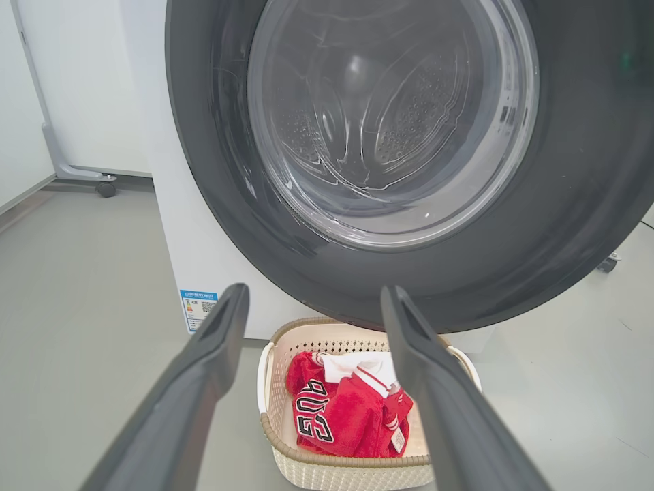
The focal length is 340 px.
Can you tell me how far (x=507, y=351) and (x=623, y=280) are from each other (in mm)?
571

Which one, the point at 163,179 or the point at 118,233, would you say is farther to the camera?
the point at 118,233

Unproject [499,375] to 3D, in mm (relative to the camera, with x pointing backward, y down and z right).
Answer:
(-648, 249, 328)

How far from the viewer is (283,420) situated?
1.621ft

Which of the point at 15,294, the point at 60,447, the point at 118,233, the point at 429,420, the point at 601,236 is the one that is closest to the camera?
the point at 429,420

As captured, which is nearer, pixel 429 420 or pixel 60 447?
pixel 429 420

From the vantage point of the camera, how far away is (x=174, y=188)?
0.480 m

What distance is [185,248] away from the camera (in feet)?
1.749

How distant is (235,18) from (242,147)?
14.4 centimetres

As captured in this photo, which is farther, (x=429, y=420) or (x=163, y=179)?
(x=163, y=179)

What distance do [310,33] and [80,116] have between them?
2.786 feet

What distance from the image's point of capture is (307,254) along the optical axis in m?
0.470

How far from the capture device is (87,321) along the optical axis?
0.671m

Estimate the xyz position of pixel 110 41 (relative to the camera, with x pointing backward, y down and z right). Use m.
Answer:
(-0.783, -0.500, -0.530)

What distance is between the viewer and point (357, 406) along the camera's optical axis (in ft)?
1.394

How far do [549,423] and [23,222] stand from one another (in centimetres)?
137.5

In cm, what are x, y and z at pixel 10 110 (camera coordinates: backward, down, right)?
(-79.6, -34.0, -79.9)

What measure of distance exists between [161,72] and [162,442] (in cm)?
45.2

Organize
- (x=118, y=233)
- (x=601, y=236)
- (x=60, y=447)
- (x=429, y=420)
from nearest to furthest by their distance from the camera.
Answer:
(x=429, y=420) < (x=601, y=236) < (x=60, y=447) < (x=118, y=233)

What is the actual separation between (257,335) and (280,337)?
145 mm

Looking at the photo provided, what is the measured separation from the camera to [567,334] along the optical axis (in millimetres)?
760

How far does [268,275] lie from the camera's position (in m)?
0.470

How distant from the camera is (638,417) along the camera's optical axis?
59.4 centimetres
